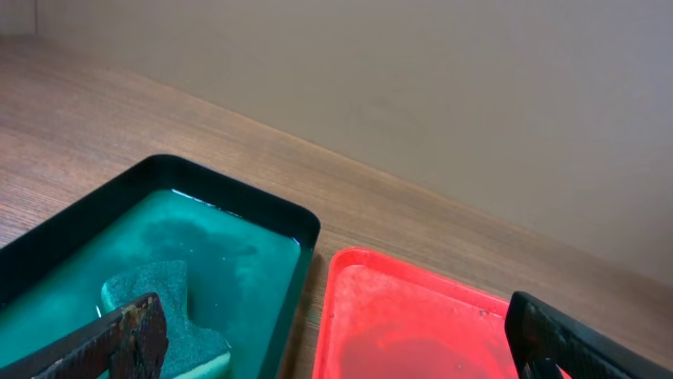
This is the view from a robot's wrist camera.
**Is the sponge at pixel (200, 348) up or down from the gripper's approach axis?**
down

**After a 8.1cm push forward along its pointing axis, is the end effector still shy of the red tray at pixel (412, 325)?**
yes

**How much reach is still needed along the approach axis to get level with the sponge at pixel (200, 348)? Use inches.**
approx. 2.9in

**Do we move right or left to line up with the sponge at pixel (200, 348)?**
left

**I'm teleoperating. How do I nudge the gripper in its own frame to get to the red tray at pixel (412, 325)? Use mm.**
right by 74mm, then down by 195mm, then forward by 172mm

